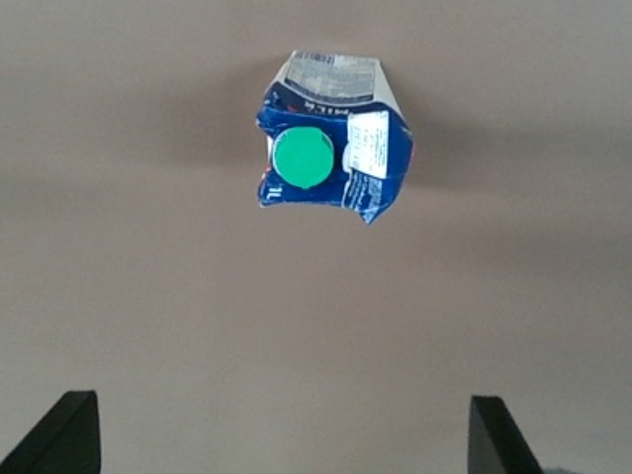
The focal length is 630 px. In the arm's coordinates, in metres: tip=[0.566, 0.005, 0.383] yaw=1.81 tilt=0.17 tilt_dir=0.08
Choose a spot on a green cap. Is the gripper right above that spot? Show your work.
Green cap: pixel (304, 155)
Going straight down, the gripper lands at: (317, 198)
Gap right in the image ≈ -0.006 m
Gap up in the image ≈ 0.024 m
Image right, in the arm's axes = (cos(yaw), sin(yaw)) = (cos(1.81), sin(1.81)) = (-0.237, 0.972)
Image up, in the arm's axes = (-sin(yaw), cos(yaw)) = (-0.972, -0.237)
Move = gap right × image right + gap up × image up = -0.006 × (-0.237, 0.972) + 0.024 × (-0.972, -0.237) = (-0.022, -0.012) m
Target = tip + move = (0.566, 0.005) + (-0.022, -0.012) = (0.544, -0.007) m
Length of the move = √((-0.022)² + (-0.012)²) = 0.025 m
Lined up (within 0.02 m)? 0.025 ≥ 0.02, so no
